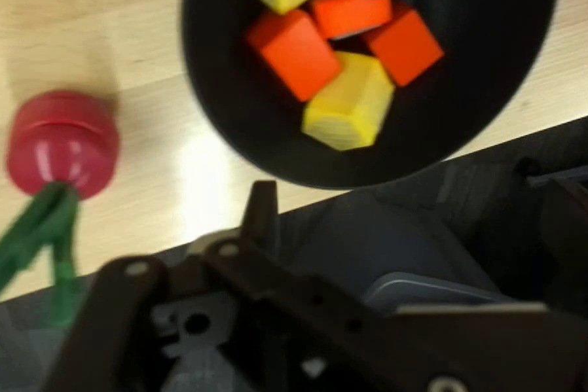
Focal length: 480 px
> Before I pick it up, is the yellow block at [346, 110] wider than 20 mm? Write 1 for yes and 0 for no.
1
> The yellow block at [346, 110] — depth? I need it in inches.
The depth is 9.5 in.
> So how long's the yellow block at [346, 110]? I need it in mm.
That's around 54 mm.
